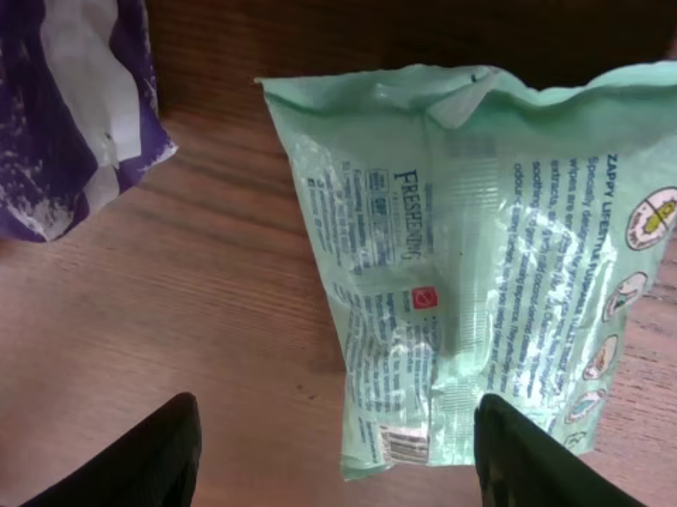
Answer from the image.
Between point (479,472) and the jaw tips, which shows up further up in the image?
The jaw tips.
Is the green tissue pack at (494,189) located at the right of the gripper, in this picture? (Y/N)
Y.
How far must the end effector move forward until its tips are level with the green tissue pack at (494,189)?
1.2 centimeters.
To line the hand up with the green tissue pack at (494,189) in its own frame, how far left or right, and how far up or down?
3.1 centimeters to the right, 4.6 centimeters up.
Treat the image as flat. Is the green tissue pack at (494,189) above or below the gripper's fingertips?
Above.
